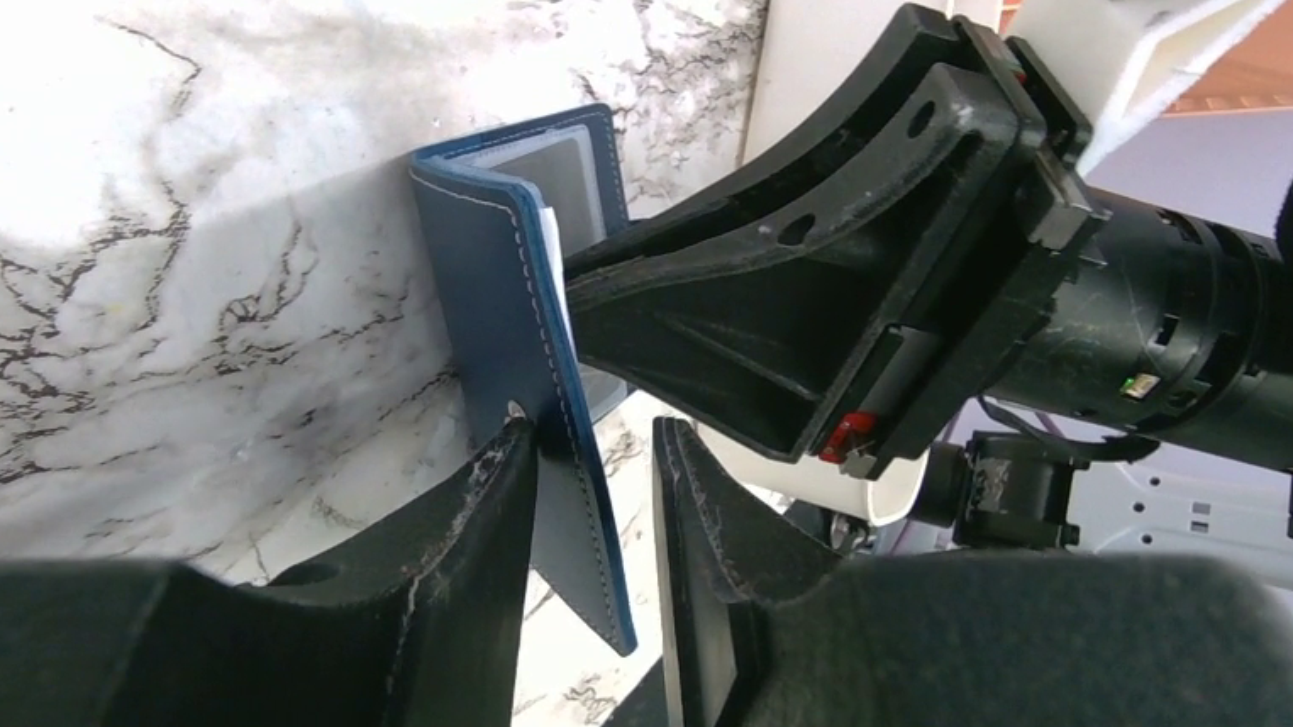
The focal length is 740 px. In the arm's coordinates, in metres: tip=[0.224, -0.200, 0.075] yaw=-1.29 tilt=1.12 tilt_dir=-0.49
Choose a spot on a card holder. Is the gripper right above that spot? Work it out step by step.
Card holder: pixel (509, 204)
Where the gripper would land: (392, 390)
Error right in the picture ≈ -0.018 m, ignoring height (the point only appears right of the landing spot because of the viewpoint)
Error up in the picture ≈ 0.046 m
Picture right, in the arm's axes = (cos(yaw), sin(yaw)) = (cos(-1.29), sin(-1.29)) = (0.277, -0.961)
Picture up, in the arm's axes = (-sin(yaw), cos(yaw)) = (0.961, 0.277)
Move = error right * picture right + error up * picture up = -0.018 * (0.277, -0.961) + 0.046 * (0.961, 0.277) = (0.039, 0.030) m
New position = tip + move = (0.224, -0.200) + (0.039, 0.030) = (0.263, -0.170) m
Distance to move = sqrt(0.039^2 + 0.030^2) = 0.049 m
Lined up (within 0.02 m)? 0.049 >= 0.02, so no
